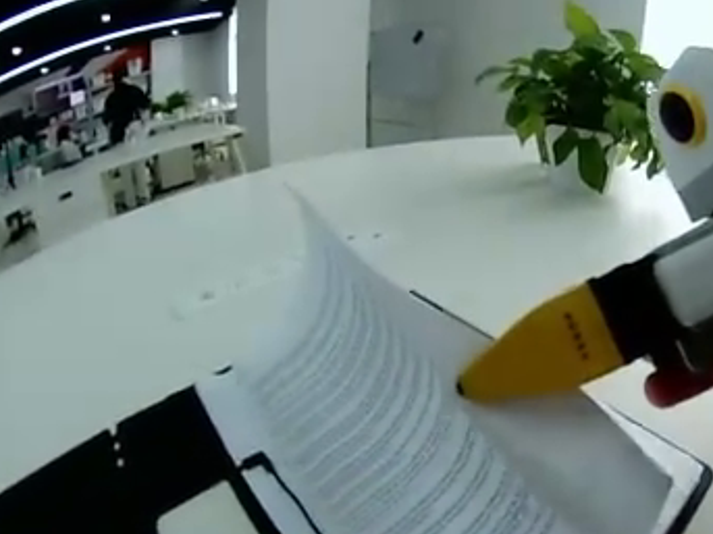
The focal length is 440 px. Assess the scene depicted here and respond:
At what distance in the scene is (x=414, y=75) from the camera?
314.5 cm

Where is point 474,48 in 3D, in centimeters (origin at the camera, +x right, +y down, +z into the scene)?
(69.9, -155.5, 272.3)

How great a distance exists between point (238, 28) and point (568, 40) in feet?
7.060

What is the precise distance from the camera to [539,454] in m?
0.116

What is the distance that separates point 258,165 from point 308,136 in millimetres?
382

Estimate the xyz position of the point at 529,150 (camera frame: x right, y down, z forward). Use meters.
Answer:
(0.468, -0.350, 1.161)

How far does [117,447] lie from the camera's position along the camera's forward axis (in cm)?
27.7

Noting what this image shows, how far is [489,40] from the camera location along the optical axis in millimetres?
2610

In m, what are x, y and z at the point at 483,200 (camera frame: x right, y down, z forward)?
(0.204, -0.114, 0.701)

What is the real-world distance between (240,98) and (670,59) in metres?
2.669

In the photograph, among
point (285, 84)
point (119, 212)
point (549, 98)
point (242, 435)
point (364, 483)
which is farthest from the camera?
point (119, 212)

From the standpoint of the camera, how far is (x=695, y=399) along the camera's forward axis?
24.7 cm

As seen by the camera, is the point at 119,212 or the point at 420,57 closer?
the point at 420,57

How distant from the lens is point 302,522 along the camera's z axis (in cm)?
20.3

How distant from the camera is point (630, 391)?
26.7 cm

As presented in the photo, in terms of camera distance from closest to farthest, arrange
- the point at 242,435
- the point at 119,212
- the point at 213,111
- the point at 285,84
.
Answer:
the point at 242,435
the point at 285,84
the point at 119,212
the point at 213,111

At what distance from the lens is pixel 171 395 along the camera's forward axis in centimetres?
32.3

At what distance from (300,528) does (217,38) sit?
762.5cm

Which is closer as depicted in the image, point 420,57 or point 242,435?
point 242,435

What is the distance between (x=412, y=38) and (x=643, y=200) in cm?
283.1

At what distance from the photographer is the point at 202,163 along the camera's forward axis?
4998mm

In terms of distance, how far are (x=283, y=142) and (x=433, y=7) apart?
4.908 feet

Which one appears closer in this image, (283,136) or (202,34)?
(283,136)
